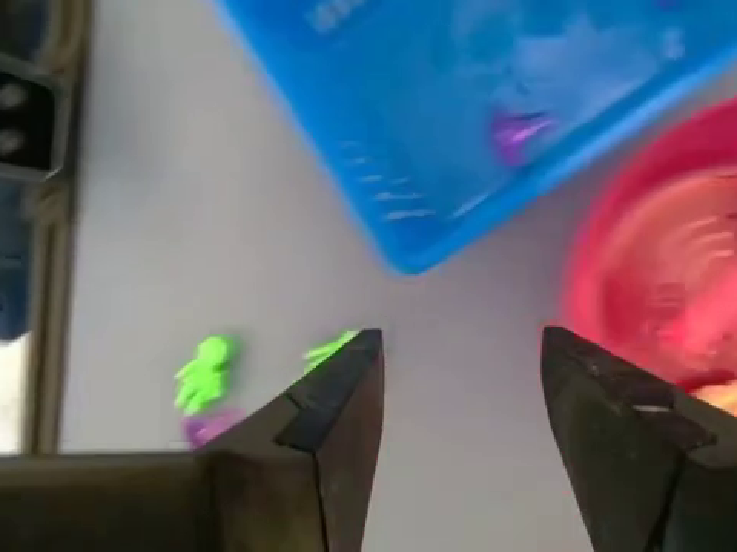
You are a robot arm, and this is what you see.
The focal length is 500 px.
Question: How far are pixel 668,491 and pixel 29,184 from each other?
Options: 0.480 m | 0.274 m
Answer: 0.274 m

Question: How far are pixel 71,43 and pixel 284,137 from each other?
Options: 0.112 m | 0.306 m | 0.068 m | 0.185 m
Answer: 0.112 m

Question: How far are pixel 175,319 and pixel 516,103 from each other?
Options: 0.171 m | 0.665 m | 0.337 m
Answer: 0.171 m

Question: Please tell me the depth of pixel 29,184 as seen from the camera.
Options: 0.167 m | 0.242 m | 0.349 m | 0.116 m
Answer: 0.242 m

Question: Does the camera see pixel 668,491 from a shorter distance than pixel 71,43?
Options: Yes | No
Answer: Yes

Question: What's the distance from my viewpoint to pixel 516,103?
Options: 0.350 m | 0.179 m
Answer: 0.179 m

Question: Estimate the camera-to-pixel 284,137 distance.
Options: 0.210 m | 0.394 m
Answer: 0.210 m

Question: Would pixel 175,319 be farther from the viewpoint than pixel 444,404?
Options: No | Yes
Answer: Yes

